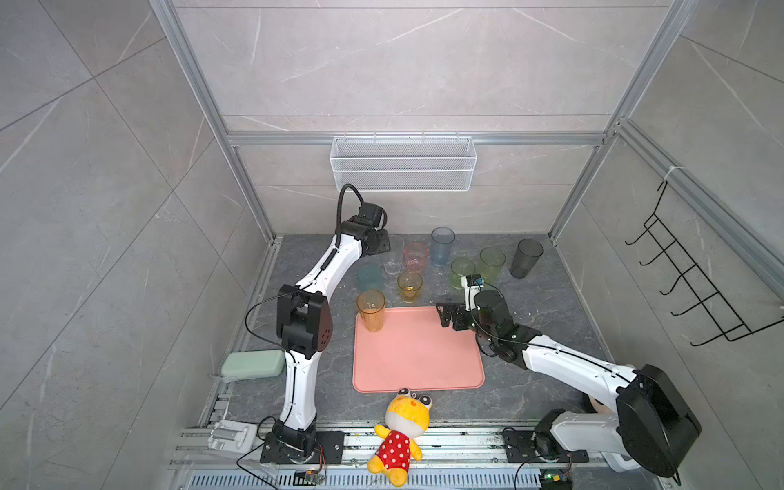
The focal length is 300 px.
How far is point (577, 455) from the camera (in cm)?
73.7
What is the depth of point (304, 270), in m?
1.120
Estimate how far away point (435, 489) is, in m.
0.703
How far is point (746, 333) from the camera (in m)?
0.570
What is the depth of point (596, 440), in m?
0.539
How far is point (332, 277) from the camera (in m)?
0.608
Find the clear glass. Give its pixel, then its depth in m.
(392, 268), 1.094 m
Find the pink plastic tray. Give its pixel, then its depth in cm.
(411, 345), 92.7 cm
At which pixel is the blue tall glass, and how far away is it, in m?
(442, 240), 1.034 m
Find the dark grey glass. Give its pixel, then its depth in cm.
(529, 251), 100.5 cm
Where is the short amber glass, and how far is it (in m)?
(409, 283), 1.047 m
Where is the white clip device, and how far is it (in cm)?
(233, 436), 75.0 cm
